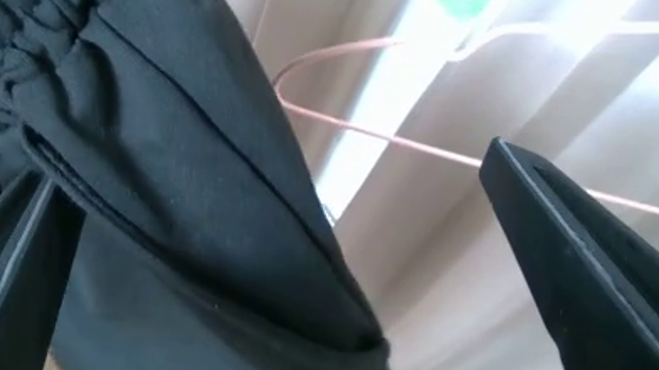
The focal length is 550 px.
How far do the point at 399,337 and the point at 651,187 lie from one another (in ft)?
1.581

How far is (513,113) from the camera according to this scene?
681 millimetres

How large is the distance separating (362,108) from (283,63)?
200 mm

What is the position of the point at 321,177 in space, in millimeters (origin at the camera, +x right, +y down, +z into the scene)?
(-19, -14, 981)

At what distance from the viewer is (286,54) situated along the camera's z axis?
0.938m

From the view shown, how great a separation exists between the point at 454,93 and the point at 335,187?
0.326 m

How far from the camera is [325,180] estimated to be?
975 millimetres

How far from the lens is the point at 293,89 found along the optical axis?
3.218ft

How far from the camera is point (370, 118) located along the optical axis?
2.682ft

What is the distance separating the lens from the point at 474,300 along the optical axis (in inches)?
30.85

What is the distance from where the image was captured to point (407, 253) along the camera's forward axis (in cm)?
93.0

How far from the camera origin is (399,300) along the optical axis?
35.56 inches

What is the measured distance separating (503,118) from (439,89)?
86mm

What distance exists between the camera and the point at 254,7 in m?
0.948

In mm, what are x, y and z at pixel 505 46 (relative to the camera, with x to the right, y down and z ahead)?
(180, -146, 600)

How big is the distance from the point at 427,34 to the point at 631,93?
0.270m

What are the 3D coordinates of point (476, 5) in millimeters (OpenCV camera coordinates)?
(160, -200, 630)
